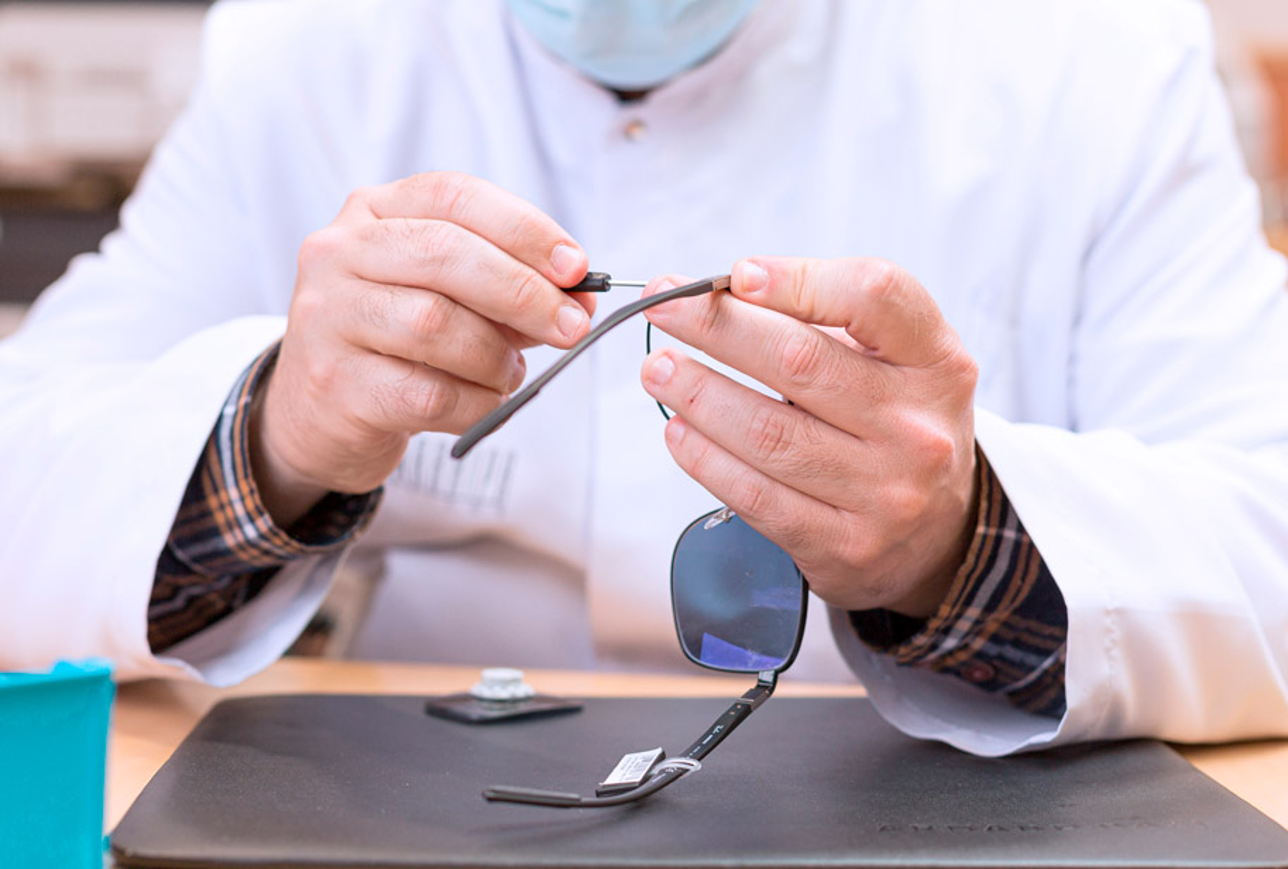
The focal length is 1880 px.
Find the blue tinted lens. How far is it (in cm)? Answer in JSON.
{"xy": [735, 597], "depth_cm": 67.4}
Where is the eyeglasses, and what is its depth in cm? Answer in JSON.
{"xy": [706, 605], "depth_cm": 68.1}
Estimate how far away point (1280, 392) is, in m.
0.817
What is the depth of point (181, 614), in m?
0.773
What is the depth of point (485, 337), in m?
0.665
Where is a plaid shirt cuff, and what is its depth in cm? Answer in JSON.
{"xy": [236, 528], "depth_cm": 74.8}
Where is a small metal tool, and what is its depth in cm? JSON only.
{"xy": [603, 282], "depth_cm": 64.5}
